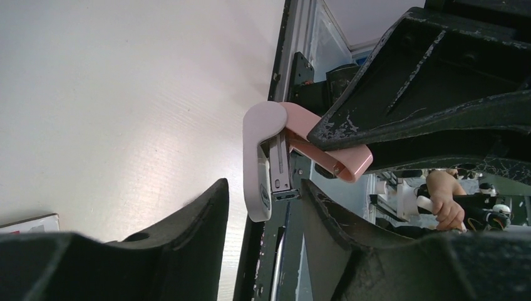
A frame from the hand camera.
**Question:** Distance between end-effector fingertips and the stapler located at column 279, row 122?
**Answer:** around 1.4 inches

